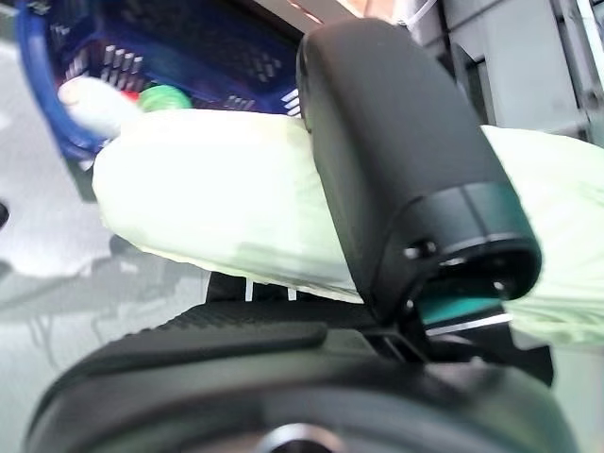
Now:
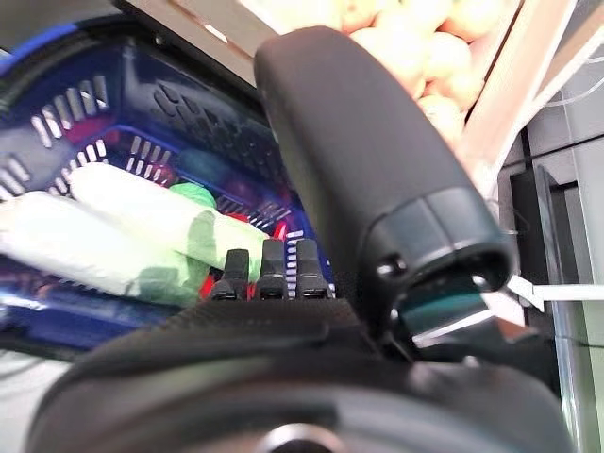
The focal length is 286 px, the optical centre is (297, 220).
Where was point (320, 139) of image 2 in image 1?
moved
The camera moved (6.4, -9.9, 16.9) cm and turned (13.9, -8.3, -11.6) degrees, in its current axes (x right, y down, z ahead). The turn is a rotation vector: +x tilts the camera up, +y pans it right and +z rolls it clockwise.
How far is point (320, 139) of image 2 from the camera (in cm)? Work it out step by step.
In image 1: it moved, so can't triangulate
Depth by eye ≈ 6.7 cm
